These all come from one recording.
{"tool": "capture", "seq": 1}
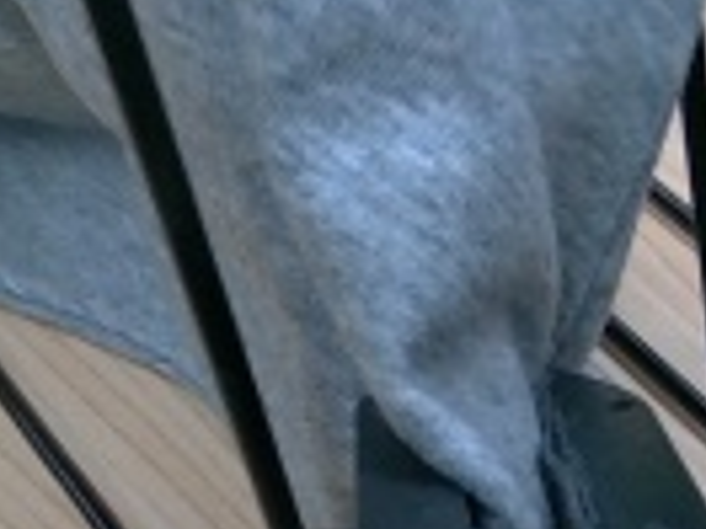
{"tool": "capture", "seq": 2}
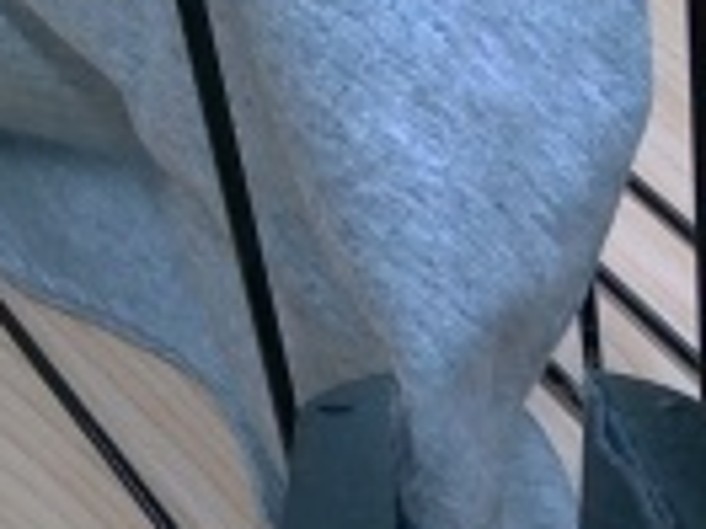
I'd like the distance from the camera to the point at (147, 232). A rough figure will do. 274 mm
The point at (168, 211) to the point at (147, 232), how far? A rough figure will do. 7 mm
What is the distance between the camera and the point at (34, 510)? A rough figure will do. 233 mm
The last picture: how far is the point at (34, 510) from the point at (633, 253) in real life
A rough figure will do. 160 mm
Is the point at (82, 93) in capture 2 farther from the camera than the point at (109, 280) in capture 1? yep
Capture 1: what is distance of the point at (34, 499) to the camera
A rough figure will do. 188 mm
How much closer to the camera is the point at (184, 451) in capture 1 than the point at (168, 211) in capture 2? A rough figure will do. 82 mm
